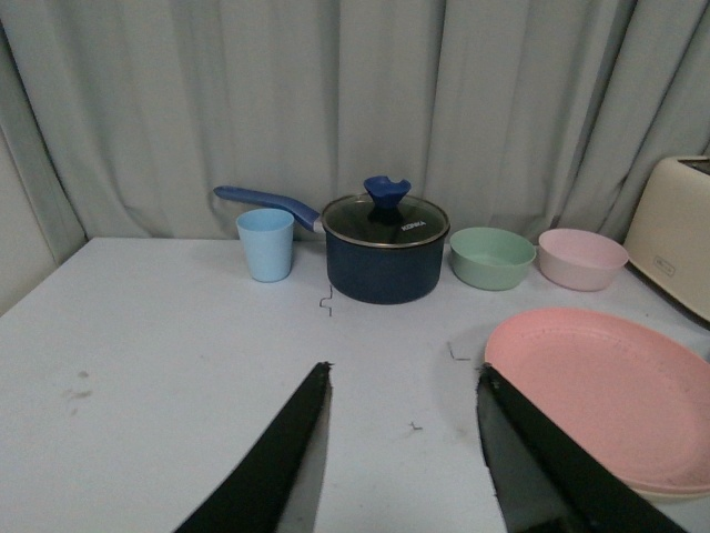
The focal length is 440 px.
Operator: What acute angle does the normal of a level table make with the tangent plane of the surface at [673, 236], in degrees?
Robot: 1
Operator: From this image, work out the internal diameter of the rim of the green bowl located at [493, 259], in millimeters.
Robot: 116
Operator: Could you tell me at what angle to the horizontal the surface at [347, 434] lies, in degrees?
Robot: 0
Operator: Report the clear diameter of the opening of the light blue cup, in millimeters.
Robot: 68
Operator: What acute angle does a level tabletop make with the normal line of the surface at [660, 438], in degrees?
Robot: 88
